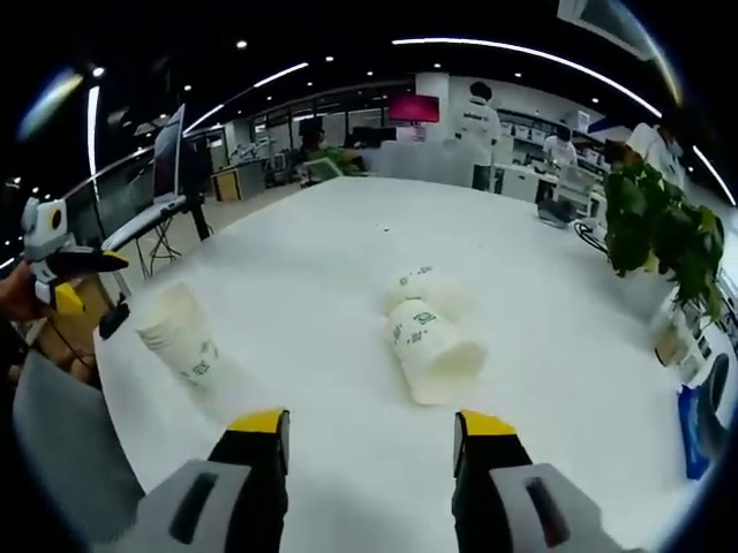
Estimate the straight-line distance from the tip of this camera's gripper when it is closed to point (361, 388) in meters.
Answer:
0.103

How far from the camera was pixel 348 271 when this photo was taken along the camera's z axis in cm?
39.2

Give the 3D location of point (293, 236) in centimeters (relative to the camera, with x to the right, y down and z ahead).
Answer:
(-17.6, -13.4, 52.5)

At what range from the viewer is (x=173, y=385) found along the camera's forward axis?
0.211 metres

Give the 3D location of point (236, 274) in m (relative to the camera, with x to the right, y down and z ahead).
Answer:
(-0.251, -0.039, 0.406)

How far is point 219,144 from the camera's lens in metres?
4.247

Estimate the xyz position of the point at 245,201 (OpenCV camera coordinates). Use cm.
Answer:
(-238.5, -179.8, 392.8)

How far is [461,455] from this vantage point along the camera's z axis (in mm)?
73

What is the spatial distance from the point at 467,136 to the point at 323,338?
2287mm

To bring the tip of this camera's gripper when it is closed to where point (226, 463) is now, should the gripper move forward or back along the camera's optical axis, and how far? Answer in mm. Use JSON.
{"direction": "back", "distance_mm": 72}

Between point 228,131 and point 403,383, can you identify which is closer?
point 403,383

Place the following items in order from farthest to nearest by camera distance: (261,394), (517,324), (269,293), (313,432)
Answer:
1. (269,293)
2. (517,324)
3. (261,394)
4. (313,432)

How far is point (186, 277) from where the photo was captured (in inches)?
16.52

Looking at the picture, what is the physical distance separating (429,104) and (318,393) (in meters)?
3.033

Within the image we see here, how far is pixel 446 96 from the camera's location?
10.467 feet

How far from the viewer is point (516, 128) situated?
3036 mm

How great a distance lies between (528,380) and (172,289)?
0.389 meters

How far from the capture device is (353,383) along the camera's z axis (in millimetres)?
228

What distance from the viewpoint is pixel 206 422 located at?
0.182 metres

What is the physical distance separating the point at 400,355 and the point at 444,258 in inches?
10.26

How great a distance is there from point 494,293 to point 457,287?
0.399 feet

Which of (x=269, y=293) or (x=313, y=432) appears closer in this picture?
(x=313, y=432)

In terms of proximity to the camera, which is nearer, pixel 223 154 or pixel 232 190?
pixel 232 190

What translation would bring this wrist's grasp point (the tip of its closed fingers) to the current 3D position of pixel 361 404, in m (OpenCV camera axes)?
(-0.020, 0.046, 0.081)

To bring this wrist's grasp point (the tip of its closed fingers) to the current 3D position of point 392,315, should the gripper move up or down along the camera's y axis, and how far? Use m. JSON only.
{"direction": "up", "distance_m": 0.036}

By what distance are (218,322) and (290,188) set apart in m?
4.754

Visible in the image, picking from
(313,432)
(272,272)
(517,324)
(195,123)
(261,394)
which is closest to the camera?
(313,432)
